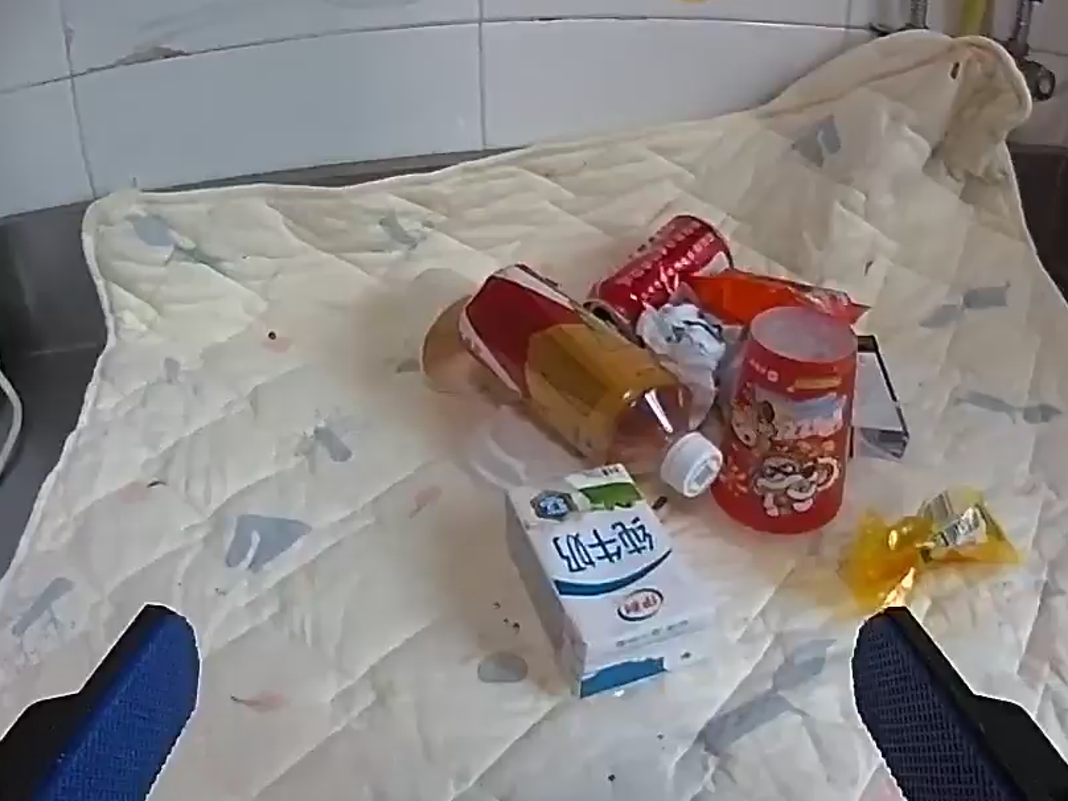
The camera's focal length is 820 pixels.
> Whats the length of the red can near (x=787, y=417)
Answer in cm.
approx. 11.7 cm
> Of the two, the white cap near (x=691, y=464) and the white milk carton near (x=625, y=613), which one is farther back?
the white cap
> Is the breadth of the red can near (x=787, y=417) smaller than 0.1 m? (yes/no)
yes
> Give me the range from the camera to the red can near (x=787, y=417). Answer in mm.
approx. 385 mm
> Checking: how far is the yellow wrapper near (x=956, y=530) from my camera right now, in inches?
approx. 13.9 in
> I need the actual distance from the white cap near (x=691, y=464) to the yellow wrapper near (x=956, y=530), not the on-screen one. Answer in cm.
approx. 13.8 cm
